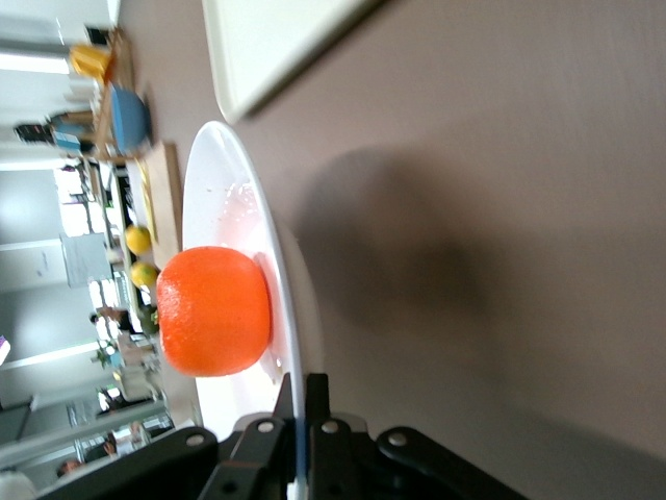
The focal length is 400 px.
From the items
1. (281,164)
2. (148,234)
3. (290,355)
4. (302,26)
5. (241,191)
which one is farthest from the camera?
(148,234)

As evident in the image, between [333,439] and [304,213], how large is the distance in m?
0.197

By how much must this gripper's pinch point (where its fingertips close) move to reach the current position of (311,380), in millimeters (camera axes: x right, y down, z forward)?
(2, -12, -15)

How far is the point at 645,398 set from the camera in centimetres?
12.0

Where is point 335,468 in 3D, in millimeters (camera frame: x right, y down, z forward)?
(0, 51, 94)

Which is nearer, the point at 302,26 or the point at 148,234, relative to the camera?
the point at 302,26

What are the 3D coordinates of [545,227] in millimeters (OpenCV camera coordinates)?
(73, -8, 139)

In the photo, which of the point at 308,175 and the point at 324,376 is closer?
the point at 324,376

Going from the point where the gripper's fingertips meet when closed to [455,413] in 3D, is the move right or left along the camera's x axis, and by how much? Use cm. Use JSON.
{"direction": "right", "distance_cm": 6.7}

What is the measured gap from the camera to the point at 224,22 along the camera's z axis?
370 mm

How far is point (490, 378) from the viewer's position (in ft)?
0.554

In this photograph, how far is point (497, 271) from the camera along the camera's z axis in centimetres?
15.9

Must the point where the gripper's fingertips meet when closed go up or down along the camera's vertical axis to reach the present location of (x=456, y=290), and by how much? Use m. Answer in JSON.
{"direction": "up", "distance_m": 0.043}

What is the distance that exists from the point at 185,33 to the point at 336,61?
36.8 cm

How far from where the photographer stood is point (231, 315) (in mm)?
198

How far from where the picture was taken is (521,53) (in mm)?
137

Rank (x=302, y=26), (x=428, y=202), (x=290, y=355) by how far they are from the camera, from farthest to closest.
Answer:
(x=302, y=26), (x=428, y=202), (x=290, y=355)

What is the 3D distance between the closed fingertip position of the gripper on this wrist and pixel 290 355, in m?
0.044

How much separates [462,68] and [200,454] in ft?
0.532

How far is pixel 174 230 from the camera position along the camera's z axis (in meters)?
0.666

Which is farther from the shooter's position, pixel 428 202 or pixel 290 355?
pixel 428 202

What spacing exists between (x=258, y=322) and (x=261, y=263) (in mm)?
35

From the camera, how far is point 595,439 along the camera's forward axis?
134mm

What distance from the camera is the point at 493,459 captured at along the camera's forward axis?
0.569ft

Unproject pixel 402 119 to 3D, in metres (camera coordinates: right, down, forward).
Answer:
(0.032, -0.063, 0.192)

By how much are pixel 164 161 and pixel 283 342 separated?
1.799 feet

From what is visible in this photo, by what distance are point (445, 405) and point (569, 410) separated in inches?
2.48
